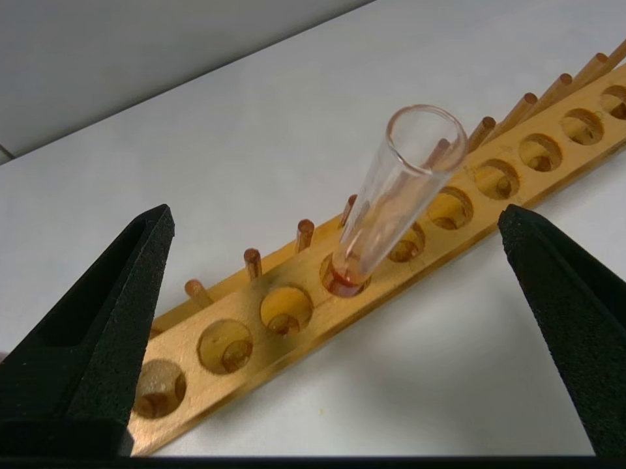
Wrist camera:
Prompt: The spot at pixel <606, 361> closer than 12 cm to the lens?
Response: Yes.

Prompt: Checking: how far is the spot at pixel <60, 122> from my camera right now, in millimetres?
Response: It's about 288 mm away.

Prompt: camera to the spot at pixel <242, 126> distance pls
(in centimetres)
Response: Approximately 30.7 cm.

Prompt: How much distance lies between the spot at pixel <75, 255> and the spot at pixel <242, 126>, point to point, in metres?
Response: ~0.144 m

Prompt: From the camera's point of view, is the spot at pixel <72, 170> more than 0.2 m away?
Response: Yes.

